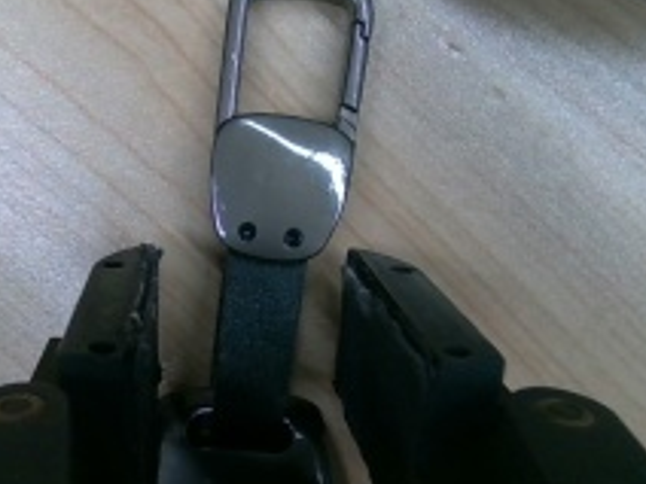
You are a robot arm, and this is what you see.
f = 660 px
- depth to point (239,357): 3.4 inches
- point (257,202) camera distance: 3.4 inches
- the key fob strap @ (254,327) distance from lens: 3.5 inches
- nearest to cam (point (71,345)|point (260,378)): point (71,345)
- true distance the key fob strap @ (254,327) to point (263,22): 1.9 inches
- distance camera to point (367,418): 3.4 inches
